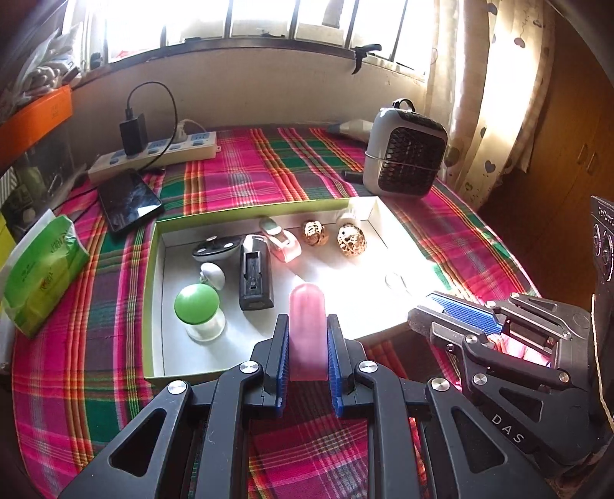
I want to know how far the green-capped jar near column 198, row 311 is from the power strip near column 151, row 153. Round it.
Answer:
33 centimeters
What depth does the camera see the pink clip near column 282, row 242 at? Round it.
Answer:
22 centimeters
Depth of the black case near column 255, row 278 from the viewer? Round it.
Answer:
18 centimeters
